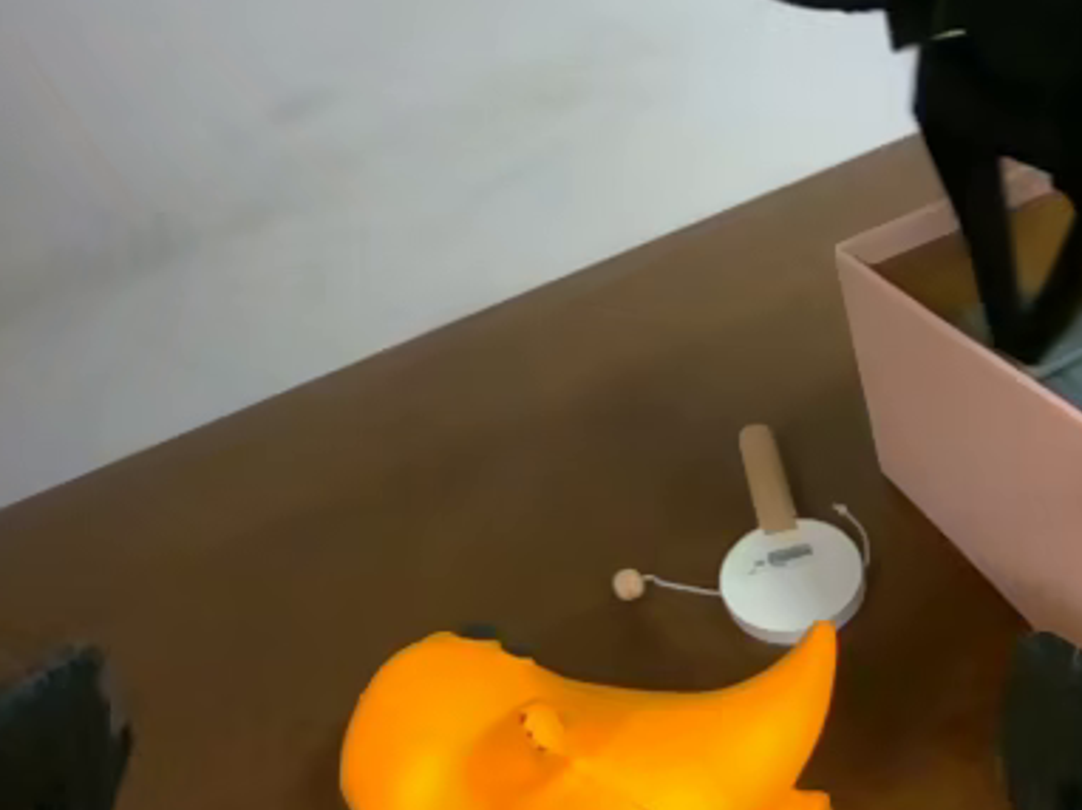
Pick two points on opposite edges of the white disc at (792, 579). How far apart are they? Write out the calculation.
Actual size ≈ 5.0 cm
Edge pixels: (727, 603), (863, 555)
Apparent size = √((863 − 727)² + (603 − 555)²) = 144 px
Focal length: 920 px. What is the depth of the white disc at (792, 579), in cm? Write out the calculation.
Depth = focal length × actual size ÷ apparent size = 920 × 5.0 ÷ 144 = 31.9 cm
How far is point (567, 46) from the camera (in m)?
0.57
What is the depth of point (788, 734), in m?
0.22
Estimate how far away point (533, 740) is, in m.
0.23
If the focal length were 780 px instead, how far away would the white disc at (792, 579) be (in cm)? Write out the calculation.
Depth = focal length × actual size ÷ apparent size = 780 × 5.0 ÷ 144 = 27.1 cm
